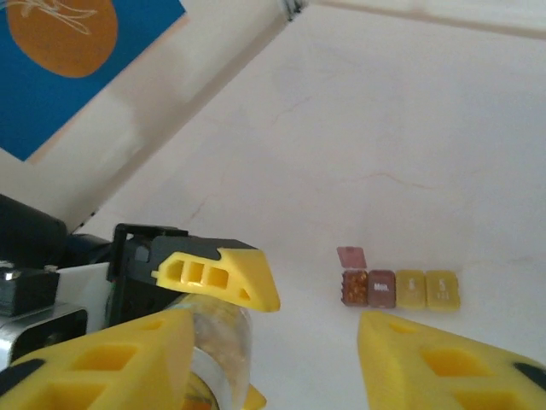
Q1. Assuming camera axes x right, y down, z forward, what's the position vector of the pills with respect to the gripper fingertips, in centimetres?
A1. -2.2, 2.1, 5.3

